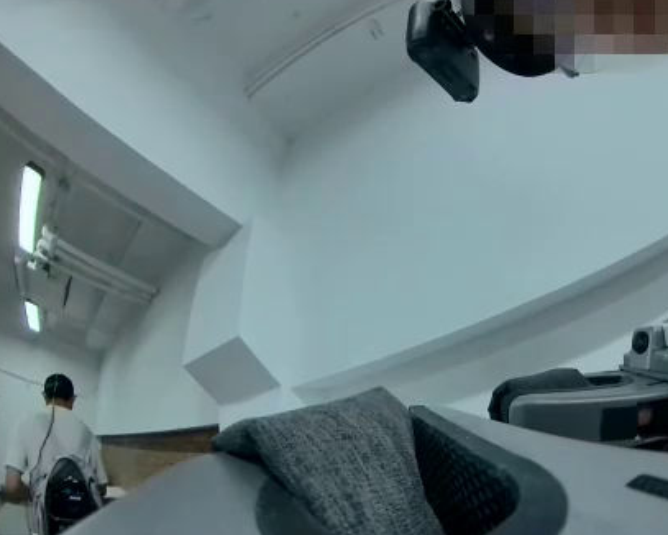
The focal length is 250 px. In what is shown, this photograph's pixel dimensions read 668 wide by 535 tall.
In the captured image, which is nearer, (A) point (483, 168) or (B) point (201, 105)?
(A) point (483, 168)

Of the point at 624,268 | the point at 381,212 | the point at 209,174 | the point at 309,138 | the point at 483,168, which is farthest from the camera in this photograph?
the point at 309,138

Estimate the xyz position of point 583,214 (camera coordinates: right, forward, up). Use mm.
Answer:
(632, 440, 160)

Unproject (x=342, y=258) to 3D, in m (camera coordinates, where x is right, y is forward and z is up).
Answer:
(0.028, 0.915, 0.033)

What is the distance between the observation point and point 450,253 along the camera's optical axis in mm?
643

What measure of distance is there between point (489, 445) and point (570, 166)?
0.88 m

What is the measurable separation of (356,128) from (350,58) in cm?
56.1

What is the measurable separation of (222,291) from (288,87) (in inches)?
56.68

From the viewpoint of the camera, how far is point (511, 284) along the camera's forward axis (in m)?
0.49

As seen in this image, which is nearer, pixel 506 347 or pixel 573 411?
pixel 573 411

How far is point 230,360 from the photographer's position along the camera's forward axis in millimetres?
829

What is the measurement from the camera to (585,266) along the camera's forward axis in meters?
0.39

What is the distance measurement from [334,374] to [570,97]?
4.546 ft

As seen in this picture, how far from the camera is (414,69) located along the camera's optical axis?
1420 mm

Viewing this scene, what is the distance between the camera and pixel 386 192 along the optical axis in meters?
0.94

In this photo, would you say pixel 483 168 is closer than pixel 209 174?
Yes

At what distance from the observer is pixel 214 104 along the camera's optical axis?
133.9 cm

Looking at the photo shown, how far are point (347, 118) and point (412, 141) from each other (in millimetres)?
735

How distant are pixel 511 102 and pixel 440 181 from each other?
537 mm

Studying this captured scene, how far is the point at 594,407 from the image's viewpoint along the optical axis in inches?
2.68

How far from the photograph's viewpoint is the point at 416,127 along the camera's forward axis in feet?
3.46

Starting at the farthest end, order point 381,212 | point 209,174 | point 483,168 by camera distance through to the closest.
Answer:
1. point 209,174
2. point 381,212
3. point 483,168

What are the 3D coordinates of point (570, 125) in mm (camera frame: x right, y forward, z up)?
(784, 567, 540)
